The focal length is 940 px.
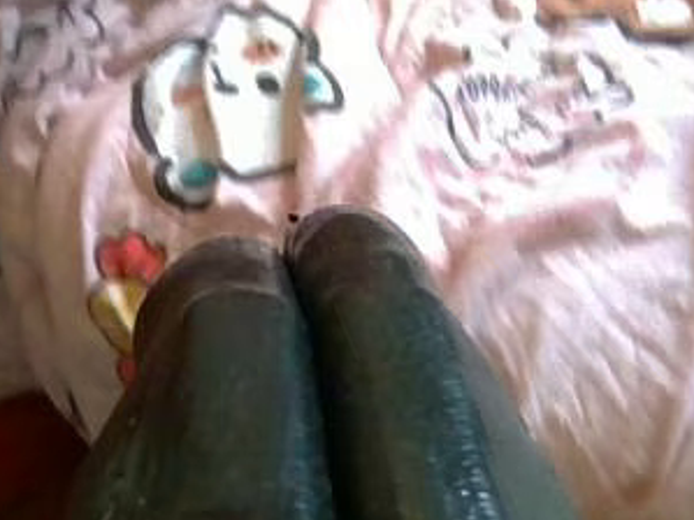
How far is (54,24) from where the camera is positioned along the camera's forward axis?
0.698 metres

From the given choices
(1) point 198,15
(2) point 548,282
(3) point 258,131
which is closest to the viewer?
(2) point 548,282

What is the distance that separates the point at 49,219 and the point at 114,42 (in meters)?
0.156

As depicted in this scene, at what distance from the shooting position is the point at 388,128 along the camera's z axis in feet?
1.881

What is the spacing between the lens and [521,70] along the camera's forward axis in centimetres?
63.1

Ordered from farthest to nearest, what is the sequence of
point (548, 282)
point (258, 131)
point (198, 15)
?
point (198, 15) → point (258, 131) → point (548, 282)

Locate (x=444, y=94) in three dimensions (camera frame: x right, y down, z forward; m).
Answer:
(0.059, -0.105, 0.605)

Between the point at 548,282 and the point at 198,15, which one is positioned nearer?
the point at 548,282

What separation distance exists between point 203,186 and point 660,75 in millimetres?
307

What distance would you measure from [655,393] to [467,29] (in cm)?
30.0

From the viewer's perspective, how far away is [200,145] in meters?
0.615

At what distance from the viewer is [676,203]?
569mm

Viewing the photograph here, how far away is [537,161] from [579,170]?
0.085ft

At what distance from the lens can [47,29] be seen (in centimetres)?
69.7

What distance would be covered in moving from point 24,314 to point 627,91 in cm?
45.8

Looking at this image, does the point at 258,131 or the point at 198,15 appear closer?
the point at 258,131

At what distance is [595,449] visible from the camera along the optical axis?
469 millimetres

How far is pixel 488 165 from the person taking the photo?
585 mm

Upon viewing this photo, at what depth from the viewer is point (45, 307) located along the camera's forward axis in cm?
66.3

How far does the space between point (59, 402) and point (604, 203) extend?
1.436 ft

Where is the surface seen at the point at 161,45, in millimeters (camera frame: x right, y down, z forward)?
(-144, -162, 700)

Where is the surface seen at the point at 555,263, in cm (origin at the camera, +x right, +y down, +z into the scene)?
(11.6, 0.3, 53.8)
